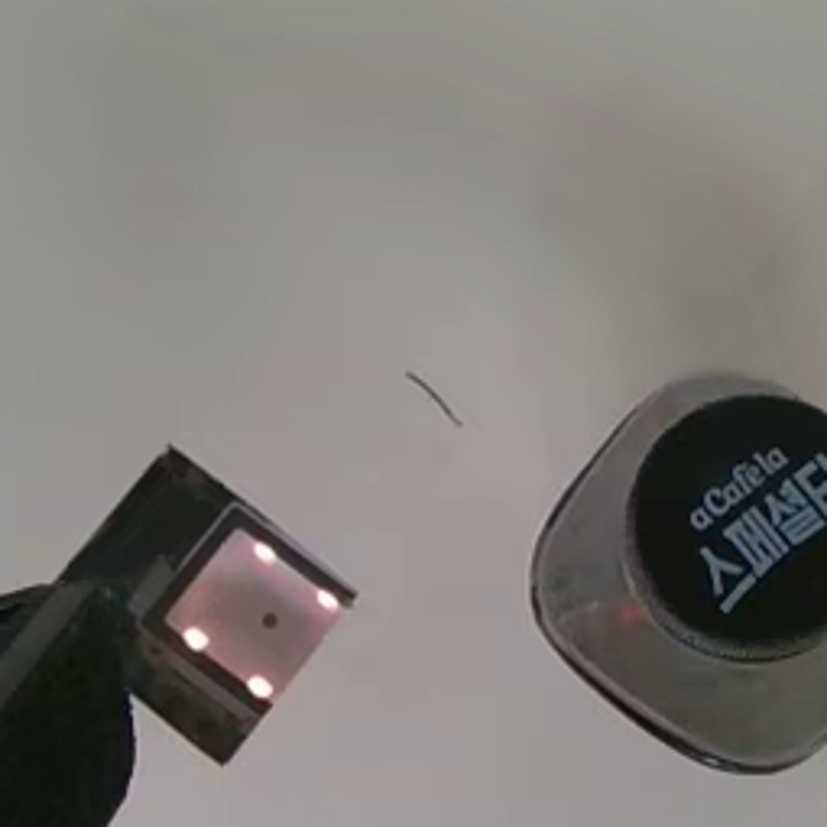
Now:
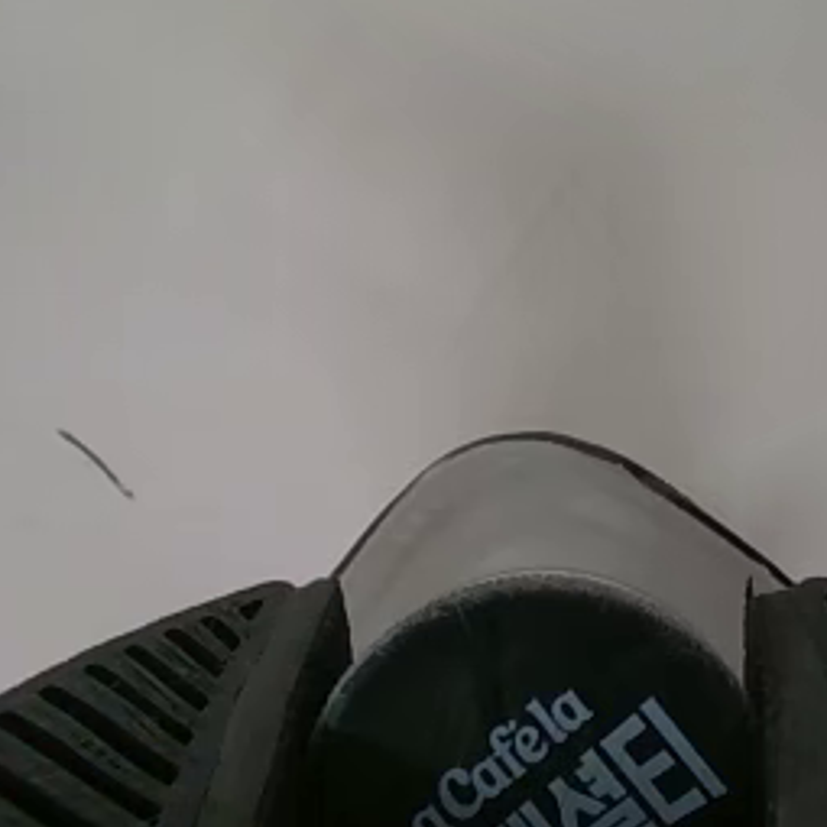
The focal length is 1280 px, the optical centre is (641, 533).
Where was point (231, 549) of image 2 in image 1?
[540, 471]
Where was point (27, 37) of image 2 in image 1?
[392, 68]
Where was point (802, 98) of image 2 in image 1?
out of view
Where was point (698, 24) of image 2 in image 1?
out of view
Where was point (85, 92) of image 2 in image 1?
[436, 110]
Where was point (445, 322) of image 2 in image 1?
[718, 297]
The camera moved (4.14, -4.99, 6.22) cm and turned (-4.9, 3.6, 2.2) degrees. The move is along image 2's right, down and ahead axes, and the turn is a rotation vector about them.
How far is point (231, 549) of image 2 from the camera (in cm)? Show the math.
In image 1: (540, 471)
Lens distortion: small
Corrected for the turn = (540, 471) rotated by (4.9, -3.6, -2.2) degrees = (453, 365)
Disparity in x = 453 - 231 = 222 px
Pixels from centre = 453 - 641 = -188 px
Depth = (focal length * move right - pixels from centre * move ahead) / disparity = (1280 * 4.14 - (-188) * 6.22) / 222 = (5299.2 - (-1169.36)) / 222 = 6468.56 / 222 = 29.1 cm
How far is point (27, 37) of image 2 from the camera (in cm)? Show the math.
In image 1: (392, 68)
Lens distortion: small
Corrected for the turn = (392, 68) rotated by (4.9, -3.6, -2.2) degrees = (276, -56)
Disparity in x = 276 - 27 = 249 px
Pixels from centre = 276 - 641 = -365 px
Depth = (focal length * move right - pixels from centre * move ahead) / disparity = (1280 * 4.14 - (-365) * 6.22) / 249 = (5299.2 - (-2270.3)) / 249 = 7569.5 / 249 = 30.4 cm
